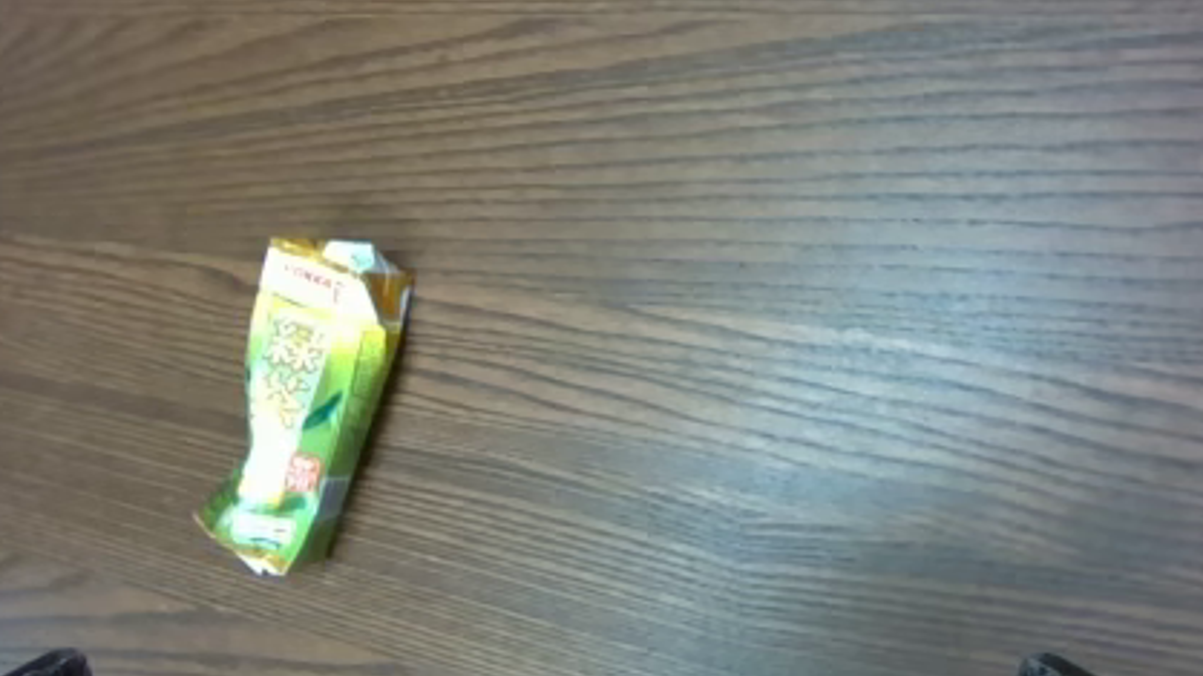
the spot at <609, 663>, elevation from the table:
0mm
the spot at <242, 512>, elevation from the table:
49mm
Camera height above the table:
362mm
